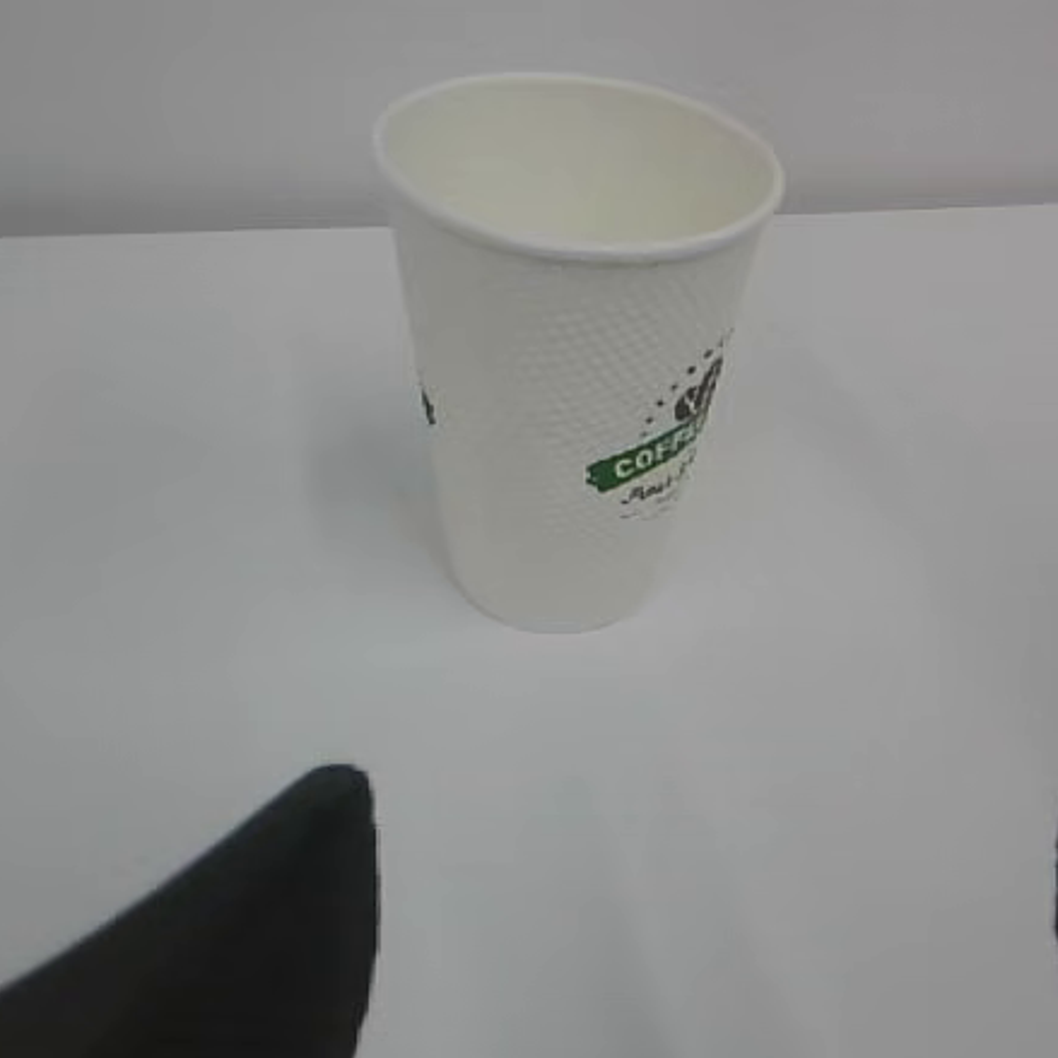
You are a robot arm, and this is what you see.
Check whether the paper cup measures more than 4 cm from side to side. Reply YES or NO.

YES.

The paper cup — real length in centimetres? Use a full sentence.

A ruler laid along the paper cup would read about 12.6 cm.

Estimate how far from the lens the paper cup is. (Unit: centimetres) Use a full sentence.

In camera coordinates, the paper cup has a depth of 24.0 cm.

